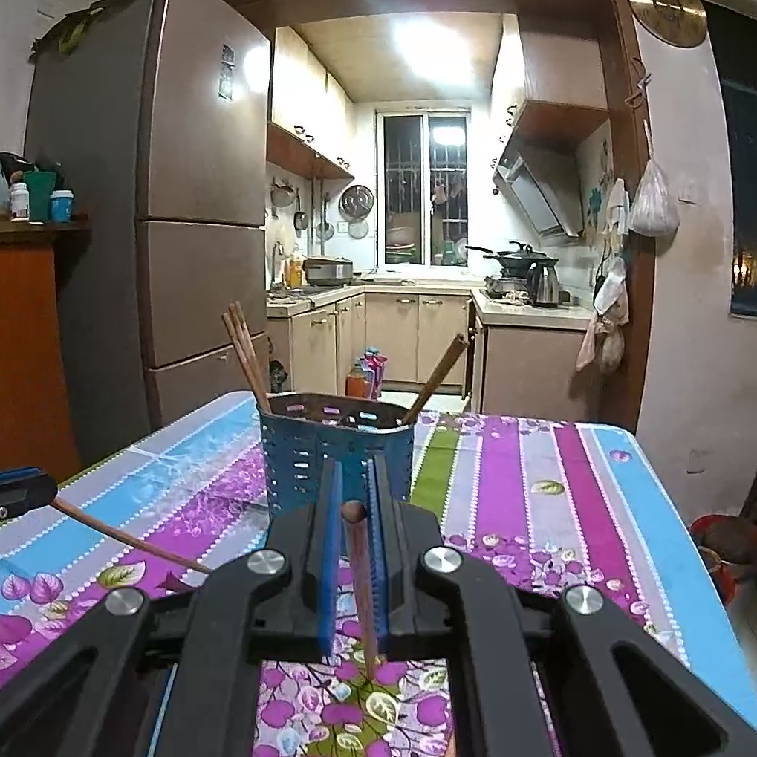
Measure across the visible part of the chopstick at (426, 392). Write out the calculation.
Real span ≈ 9.1 cm
Opposite edges: (405, 425), (464, 335)
Apparent span = √((464 - 405)² + (425 - 335)²) = 108 px
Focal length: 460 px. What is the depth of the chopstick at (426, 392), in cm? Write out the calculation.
Depth = focal length · real span / apparent span = 460 · 9.1 / 108 = 38.8 cm
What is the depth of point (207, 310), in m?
1.181
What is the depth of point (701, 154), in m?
1.133
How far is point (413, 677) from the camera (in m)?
0.271
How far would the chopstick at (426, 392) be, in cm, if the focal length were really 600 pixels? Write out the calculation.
Depth = focal length · real span / apparent span = 600 · 9.1 / 108 = 50.6 cm
